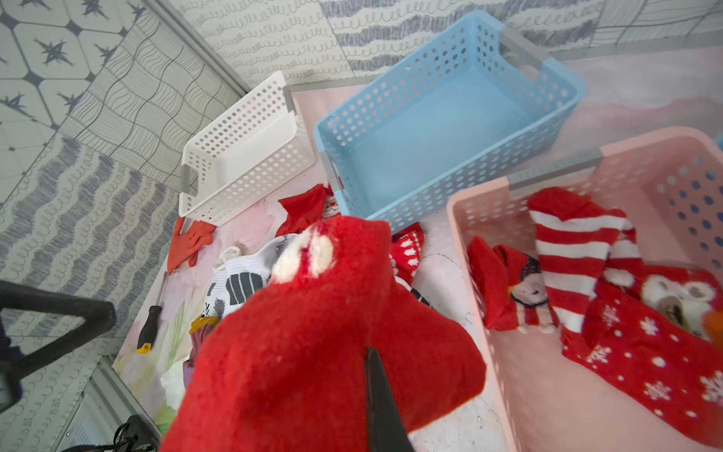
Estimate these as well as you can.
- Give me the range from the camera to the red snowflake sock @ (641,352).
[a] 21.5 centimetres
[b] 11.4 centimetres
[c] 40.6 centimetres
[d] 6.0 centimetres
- a
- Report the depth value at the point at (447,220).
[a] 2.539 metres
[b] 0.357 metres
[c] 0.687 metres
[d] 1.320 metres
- b
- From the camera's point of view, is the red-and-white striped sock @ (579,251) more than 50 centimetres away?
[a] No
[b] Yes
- a
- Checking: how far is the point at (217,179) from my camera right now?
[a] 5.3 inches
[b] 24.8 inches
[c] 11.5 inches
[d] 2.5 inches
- b
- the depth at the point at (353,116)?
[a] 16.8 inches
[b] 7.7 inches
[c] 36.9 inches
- a
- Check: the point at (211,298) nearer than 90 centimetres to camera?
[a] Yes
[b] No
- a
